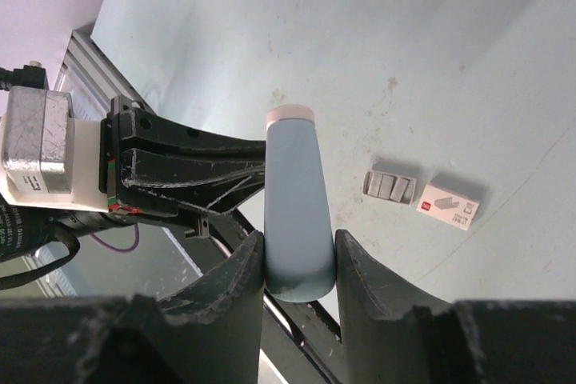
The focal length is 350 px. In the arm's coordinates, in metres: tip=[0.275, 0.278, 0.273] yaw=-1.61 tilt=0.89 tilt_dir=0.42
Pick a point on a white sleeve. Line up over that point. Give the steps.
White sleeve: pixel (450, 201)
Spot straight below the gripper: (419, 183)
Error right in the picture ≈ 0.034 m
Error up in the picture ≈ -0.016 m
Picture right, in the arm's axes = (cos(yaw), sin(yaw)) = (cos(-1.61), sin(-1.61)) = (-0.039, -0.999)
Picture up, in the arm's axes = (-sin(yaw), cos(yaw)) = (0.999, -0.039)
Move = error right × picture right + error up × picture up = 0.034 × (-0.039, -0.999) + (-0.016) × (0.999, -0.039) = (-0.017, -0.033) m
Target = tip + move = (0.275, 0.278) + (-0.017, -0.033) = (0.258, 0.245) m
Length of the move = √((-0.017)² + (-0.033)²) = 0.037 m
Lined up already (within 0.02 m)? 0.037 ≥ 0.02, so no
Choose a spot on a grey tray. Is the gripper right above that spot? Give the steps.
Grey tray: pixel (390, 184)
Spot straight below the gripper: (419, 183)
Error right in the picture ≈ -0.029 m
Error up in the picture ≈ -0.001 m
Picture right, in the arm's axes = (cos(yaw), sin(yaw)) = (cos(-1.61), sin(-1.61)) = (-0.039, -0.999)
Picture up, in the arm's axes = (-sin(yaw), cos(yaw)) = (0.999, -0.039)
Move = error right × picture right + error up × picture up = -0.029 × (-0.039, -0.999) + (-0.001) × (0.999, -0.039) = (0.000, 0.029) m
Target = tip + move = (0.275, 0.278) + (0.000, 0.029) = (0.275, 0.307) m
Length of the move = √(0.000² + 0.029²) = 0.029 m
Lined up (within 0.02 m)? 0.029 ≥ 0.02, so no
